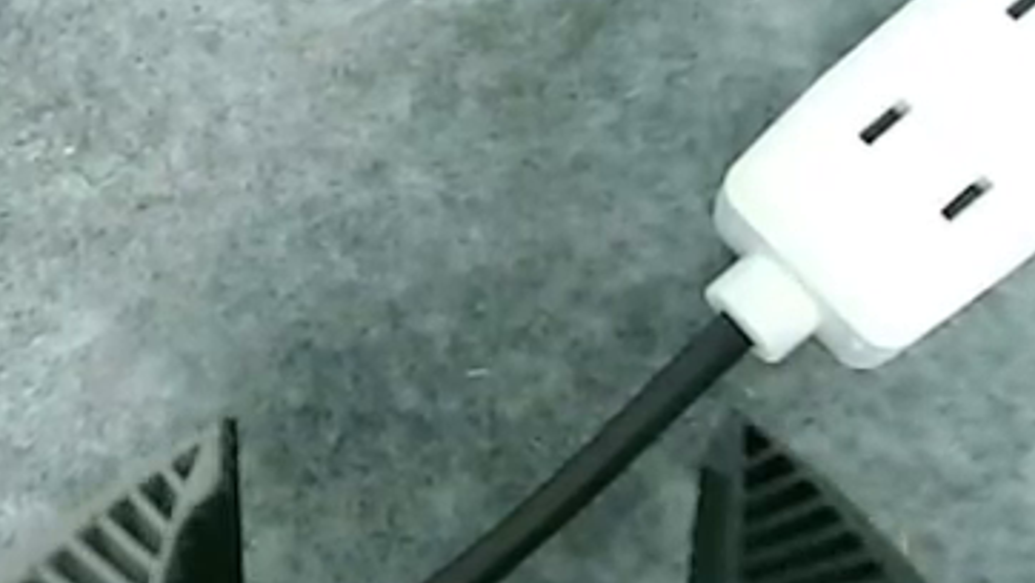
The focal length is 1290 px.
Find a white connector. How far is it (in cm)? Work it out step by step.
Position in the image: (1016, 90)
Edges: (852, 55), (1027, 259)
Size in pixels = √((1027 − 852)² + (259 − 55)²) = 269 px
True size ≈ 3.0 cm
Depth = focal length × true size ÷ size in pixels = 1290 × 3.0 ÷ 269 = 14.4 cm
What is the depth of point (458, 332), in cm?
16.9
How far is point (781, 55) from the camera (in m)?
0.17
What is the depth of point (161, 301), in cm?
17.7
